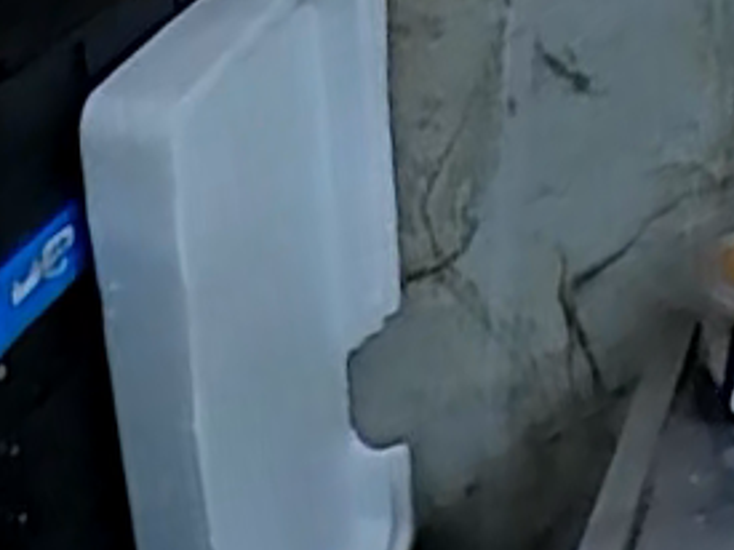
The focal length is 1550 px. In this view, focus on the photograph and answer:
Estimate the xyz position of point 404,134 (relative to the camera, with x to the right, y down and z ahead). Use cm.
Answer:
(2.4, -9.1, 101.6)

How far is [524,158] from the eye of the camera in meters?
1.008

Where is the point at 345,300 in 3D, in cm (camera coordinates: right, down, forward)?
(-1.4, 1.7, 101.6)

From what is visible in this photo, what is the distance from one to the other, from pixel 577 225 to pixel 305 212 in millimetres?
202

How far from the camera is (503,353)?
42.32 inches

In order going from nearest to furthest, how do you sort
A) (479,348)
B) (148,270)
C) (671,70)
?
1. (148,270)
2. (671,70)
3. (479,348)

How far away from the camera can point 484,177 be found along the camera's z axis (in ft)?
3.353

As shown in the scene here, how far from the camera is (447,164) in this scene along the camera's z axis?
102.1 centimetres

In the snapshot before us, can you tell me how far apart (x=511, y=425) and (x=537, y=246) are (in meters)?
0.140

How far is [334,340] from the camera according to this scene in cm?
102.1

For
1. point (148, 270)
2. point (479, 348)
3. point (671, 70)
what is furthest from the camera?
point (479, 348)

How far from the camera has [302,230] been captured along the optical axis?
0.928m

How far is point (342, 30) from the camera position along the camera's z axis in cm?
93.7

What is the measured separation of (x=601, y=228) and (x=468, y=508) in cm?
24.6

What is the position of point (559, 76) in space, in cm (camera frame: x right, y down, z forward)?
(12.0, -12.5, 98.5)

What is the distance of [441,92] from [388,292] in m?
0.142

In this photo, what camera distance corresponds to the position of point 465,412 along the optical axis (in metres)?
1.113

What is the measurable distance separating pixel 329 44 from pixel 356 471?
0.320 metres

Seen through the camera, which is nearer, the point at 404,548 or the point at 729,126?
the point at 729,126

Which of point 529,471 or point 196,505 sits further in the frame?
point 529,471

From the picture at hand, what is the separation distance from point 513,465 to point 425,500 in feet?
0.255

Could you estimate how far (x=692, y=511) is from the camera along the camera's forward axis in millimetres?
829

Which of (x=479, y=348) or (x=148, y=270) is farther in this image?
(x=479, y=348)
